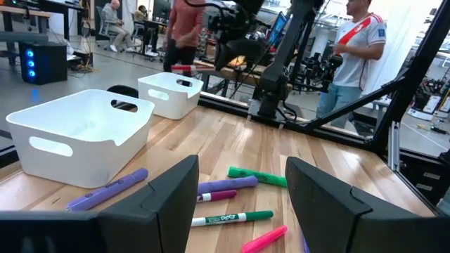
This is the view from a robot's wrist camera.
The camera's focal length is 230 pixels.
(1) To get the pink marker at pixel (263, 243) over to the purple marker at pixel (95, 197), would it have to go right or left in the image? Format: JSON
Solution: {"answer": "left"}
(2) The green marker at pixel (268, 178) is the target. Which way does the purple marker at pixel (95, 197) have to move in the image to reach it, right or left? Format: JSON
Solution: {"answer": "right"}
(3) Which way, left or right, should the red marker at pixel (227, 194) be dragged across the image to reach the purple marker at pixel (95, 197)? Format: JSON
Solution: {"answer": "left"}
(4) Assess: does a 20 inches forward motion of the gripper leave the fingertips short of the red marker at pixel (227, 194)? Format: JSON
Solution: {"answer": false}
